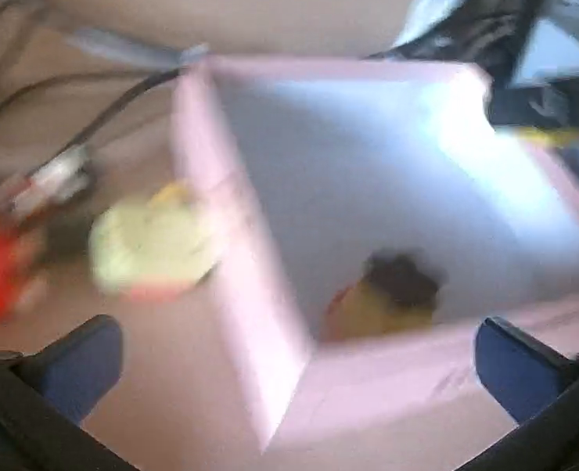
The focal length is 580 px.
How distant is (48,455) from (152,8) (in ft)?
1.10

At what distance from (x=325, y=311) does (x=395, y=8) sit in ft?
0.84

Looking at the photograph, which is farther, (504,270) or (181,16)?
(181,16)

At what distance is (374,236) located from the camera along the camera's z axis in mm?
320

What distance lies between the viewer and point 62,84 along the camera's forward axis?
357 millimetres

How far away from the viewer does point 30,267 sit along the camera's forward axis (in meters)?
0.23

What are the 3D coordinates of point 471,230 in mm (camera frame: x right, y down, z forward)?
(108, -2, 340)

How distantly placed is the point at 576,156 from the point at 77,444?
0.38 m

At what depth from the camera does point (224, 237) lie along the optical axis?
0.875 feet

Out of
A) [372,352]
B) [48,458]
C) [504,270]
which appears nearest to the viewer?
[48,458]

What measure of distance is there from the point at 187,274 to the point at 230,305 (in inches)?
0.97

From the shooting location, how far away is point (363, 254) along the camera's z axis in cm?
30.9

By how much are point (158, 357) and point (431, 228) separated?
174 millimetres

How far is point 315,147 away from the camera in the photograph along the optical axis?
36.0 centimetres

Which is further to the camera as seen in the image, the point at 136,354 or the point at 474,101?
the point at 474,101

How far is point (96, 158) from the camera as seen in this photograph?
32.4 centimetres

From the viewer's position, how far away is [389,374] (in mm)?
207

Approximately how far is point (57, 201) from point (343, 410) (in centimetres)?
17.5

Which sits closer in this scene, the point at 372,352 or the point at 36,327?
the point at 372,352

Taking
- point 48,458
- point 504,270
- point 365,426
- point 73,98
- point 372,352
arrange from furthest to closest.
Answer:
point 73,98, point 504,270, point 365,426, point 372,352, point 48,458

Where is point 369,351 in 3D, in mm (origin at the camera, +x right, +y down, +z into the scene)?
(26, 39, 191)

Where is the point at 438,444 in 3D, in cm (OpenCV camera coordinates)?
(6.3, 9.1, 23.6)

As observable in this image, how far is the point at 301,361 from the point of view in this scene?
19.4 centimetres
